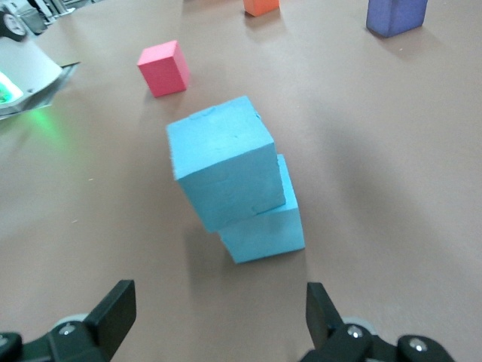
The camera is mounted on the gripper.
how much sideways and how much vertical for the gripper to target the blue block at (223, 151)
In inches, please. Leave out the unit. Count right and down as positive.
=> [+0.0, -3.0]
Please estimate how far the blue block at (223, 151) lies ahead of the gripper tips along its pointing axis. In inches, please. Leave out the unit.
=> 0.8
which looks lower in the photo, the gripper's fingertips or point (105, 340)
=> point (105, 340)
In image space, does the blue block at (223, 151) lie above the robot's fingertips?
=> yes
